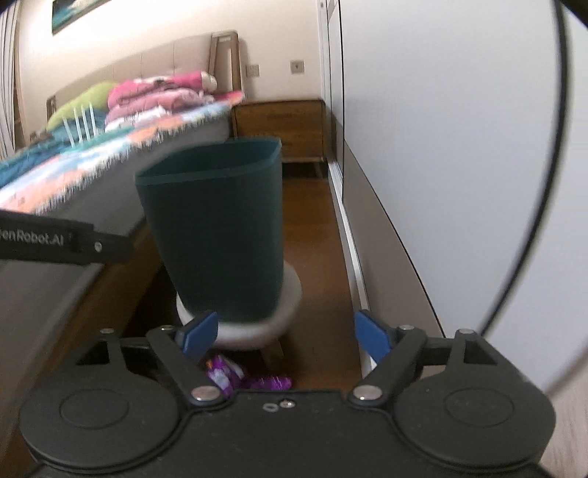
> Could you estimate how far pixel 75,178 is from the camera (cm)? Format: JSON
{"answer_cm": 37.4}
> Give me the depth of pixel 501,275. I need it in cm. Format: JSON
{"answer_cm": 14.2}
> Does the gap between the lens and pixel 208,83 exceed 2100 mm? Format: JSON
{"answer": false}
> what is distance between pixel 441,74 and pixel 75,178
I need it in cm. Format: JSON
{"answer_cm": 56.6}
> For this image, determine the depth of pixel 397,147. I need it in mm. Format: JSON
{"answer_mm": 348}
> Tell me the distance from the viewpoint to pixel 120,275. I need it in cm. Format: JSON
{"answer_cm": 46.1}
